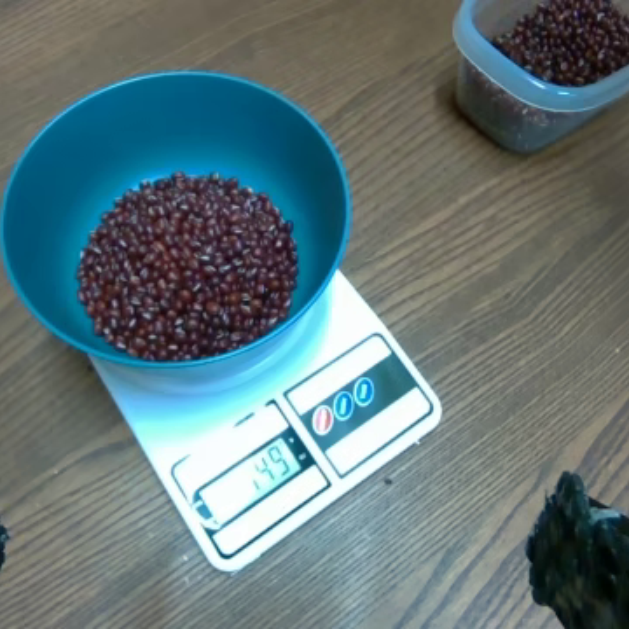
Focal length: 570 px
- Sighting down the gripper, is the blue bowl at (200, 123) within 32 millimeters of that line?
(1) Yes
(2) No
- 2
- Would the hand remain short of the blue bowl at (200, 123) following a 600 millimeters forward move along its axis?
(1) No
(2) Yes
- 1
- From the wrist camera view, how far is the white scale at (262, 439) from the fingertips?
(1) 215 millimeters
(2) 435 millimeters
- 1
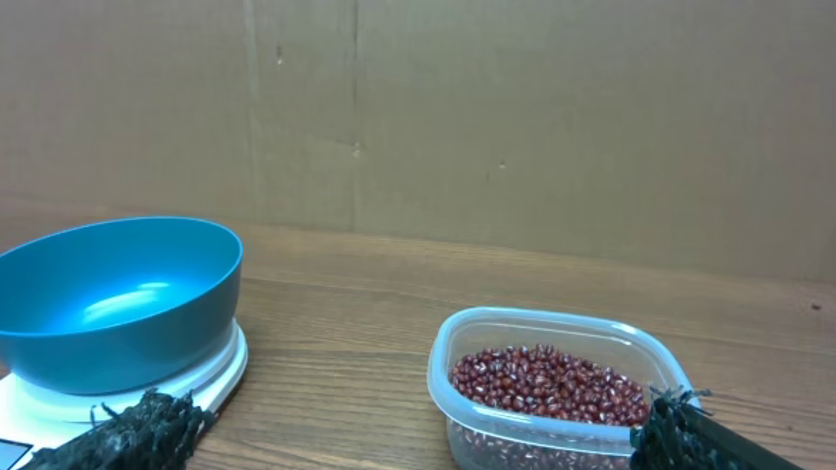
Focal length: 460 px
- Would the hand remain short of the scale at (29, 418) following a 100 millimeters forward move along its axis?
(1) No
(2) Yes
- 2
- From the wrist camera view, how far is the deep blue bowl at (104, 303) from the fingertips?
(1) 382 millimeters
(2) 717 millimeters
- 1
